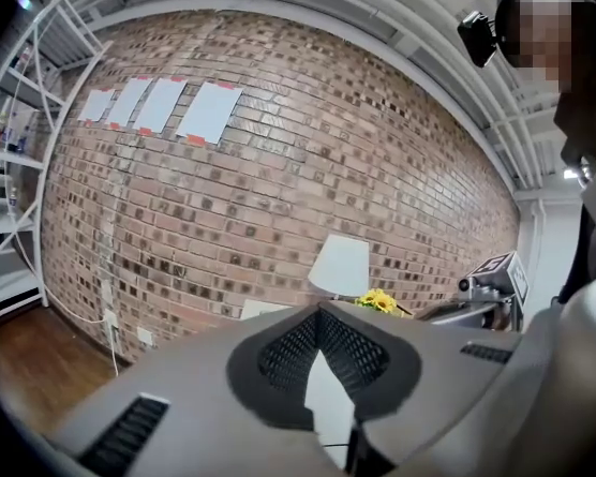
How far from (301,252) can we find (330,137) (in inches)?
21.06

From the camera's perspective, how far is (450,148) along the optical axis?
78.0 cm

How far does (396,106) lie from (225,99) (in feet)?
3.067

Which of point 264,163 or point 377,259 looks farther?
point 377,259

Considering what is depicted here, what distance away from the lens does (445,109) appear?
742mm

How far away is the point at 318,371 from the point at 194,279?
0.573m

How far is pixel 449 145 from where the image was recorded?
0.775 m

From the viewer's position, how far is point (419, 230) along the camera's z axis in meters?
0.785

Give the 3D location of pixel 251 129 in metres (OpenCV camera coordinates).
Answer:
(-0.205, -0.453, 0.584)

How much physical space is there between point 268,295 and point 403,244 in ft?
2.403

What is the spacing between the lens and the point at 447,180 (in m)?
0.796

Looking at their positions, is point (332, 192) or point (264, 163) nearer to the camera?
point (264, 163)

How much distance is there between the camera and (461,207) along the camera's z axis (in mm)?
848

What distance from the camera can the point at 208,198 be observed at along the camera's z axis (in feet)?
1.954

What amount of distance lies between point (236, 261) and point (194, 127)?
1.962ft

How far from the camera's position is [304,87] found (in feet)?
1.926

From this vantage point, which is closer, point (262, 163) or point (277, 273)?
point (262, 163)

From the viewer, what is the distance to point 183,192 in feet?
1.884

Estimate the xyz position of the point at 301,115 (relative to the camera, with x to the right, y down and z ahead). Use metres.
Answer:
(0.006, -0.552, 0.607)

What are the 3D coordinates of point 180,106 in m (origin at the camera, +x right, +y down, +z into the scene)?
(-0.546, -0.571, 0.510)

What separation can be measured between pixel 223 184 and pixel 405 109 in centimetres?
112.0
